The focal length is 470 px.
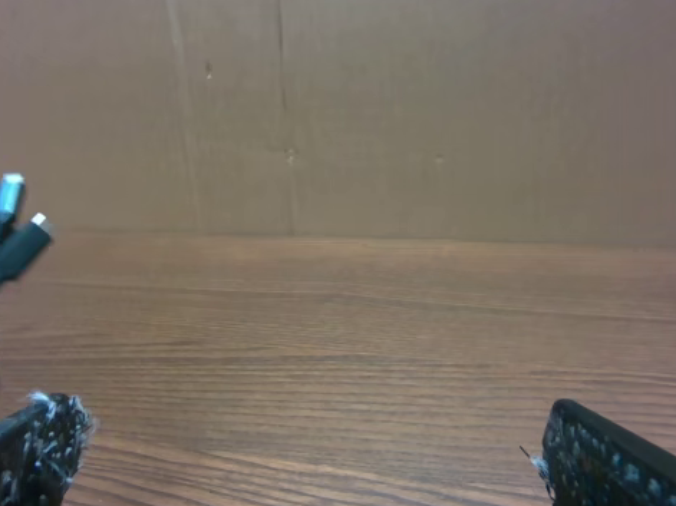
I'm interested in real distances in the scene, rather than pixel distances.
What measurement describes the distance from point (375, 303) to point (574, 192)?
290mm

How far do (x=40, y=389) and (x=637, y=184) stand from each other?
0.655 metres

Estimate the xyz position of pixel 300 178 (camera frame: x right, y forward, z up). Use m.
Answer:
(-0.050, 0.622, 0.100)

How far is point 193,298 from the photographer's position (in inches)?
19.86

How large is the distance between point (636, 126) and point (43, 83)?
0.757m

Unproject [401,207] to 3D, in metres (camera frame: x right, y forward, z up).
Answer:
(0.082, 0.615, 0.060)

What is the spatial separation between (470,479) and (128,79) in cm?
60.6

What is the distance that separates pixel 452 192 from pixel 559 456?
1.731 ft

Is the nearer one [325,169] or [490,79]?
[490,79]

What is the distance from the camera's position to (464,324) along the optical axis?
0.445 m

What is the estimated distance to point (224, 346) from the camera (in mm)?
426

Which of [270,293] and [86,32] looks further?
[86,32]

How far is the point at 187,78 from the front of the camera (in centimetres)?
59.3

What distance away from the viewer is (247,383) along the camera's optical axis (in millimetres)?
378

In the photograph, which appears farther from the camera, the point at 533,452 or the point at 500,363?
the point at 500,363

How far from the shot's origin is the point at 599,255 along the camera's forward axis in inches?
22.11

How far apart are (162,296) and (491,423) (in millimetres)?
361

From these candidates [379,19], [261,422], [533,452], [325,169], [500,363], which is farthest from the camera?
[325,169]

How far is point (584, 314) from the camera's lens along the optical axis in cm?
45.3

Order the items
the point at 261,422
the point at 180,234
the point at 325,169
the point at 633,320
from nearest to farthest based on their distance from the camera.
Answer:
the point at 261,422
the point at 633,320
the point at 325,169
the point at 180,234

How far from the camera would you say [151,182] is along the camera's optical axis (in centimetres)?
66.1

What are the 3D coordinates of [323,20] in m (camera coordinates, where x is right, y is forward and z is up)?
(-0.017, 0.540, 0.271)

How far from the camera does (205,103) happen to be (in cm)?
60.2
